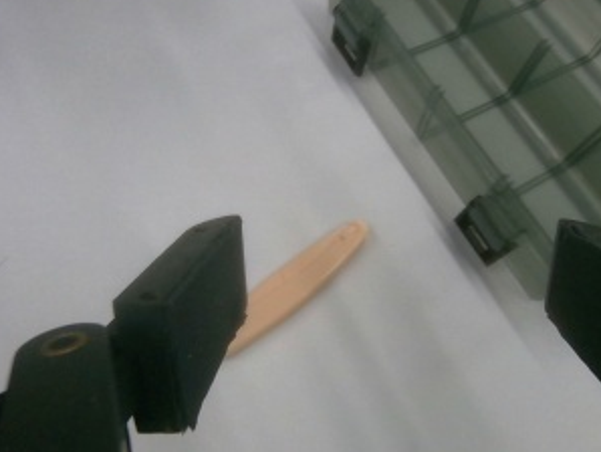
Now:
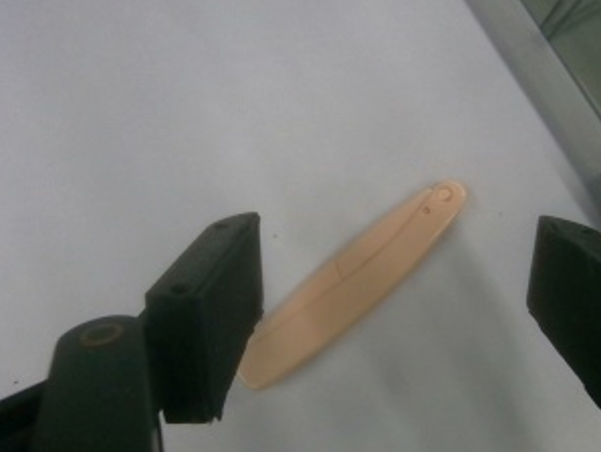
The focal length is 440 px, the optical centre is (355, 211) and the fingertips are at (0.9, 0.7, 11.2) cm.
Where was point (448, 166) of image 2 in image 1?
[357, 213]
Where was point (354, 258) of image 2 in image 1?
[293, 269]
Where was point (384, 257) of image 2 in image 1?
[314, 267]
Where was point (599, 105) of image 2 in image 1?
[451, 179]
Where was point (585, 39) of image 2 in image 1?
[442, 141]
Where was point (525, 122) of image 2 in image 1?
[407, 188]
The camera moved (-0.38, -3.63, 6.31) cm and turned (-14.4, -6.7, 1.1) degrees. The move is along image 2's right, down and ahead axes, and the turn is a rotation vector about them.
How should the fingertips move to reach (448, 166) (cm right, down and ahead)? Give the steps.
Same point in image 1: (357, 213)
Lens distortion: small
Corrected for the turn = (357, 213) rotated by (14.4, 6.7, -1.1) degrees = (409, 99)
Parallax in y = 99 - 166 = -67 px
Pixels from centre = 99 - 211 = -112 px
Depth = (focal length * move down - pixels from centre * move ahead) / parallax = (440 * (-3.63) - (-112) * 6.31) / (-67) = (-1597.2 - (-706.72)) / (-67) = -890.48 / (-67) = 13.3 cm
Right of the camera = (x - centre x) * depth / focal length = (448 - 355) * 13.3 / 440 = 2.8 cm
Down from the camera = (y - centre y) * depth / focal length = (166 - 211) * 13.3 / 440 = -1.4 cm
Offset = (right, down, depth) - fingertips = (2.8, -1.4, 13.3) - (0.9, 0.7, 11.2) = (1.9, -2.1, 2.1) cm
Would the fingertips close on that exact spot? no
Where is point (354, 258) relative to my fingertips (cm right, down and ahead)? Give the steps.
Same point in image 1: (293, 269)
Lens distortion: small
Corrected for the turn = (293, 269) rotated by (14.4, 6.7, -1.1) degrees = (345, 158)
Parallax in y = 158 - 258 = -100 px
Pixels from centre = 158 - 211 = -53 px
Depth = (focal length * move down - pixels from centre * move ahead) / parallax = (440 * (-3.63) - (-53) * 6.31) / (-100) = (-1597.2 - (-334.43)) / (-100) = -1262.77 / (-100) = 12.6 cm
Right of the camera = (x - centre x) * depth / focal length = (354 - 355) * 12.6 / 440 = 0.0 cm
Down from the camera = (y - centre y) * depth / focal length = (258 - 211) * 12.6 / 440 = 1.3 cm
Offset = (right, down, depth) - fingertips = (0.0, 1.3, 12.6) - (0.9, 0.7, 11.2) = (-0.9, 0.6, 1.4) cm
Would the fingertips close on that exact spot? maybe
